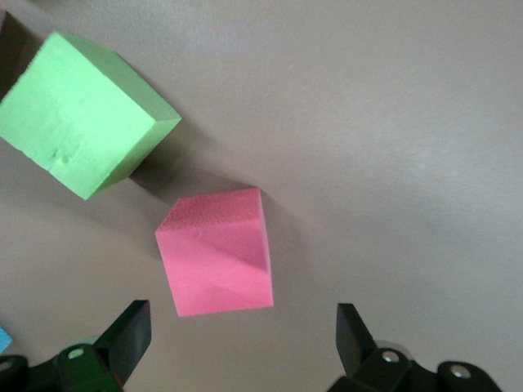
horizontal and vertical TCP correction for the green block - 8.0cm to the left and 10.5cm up
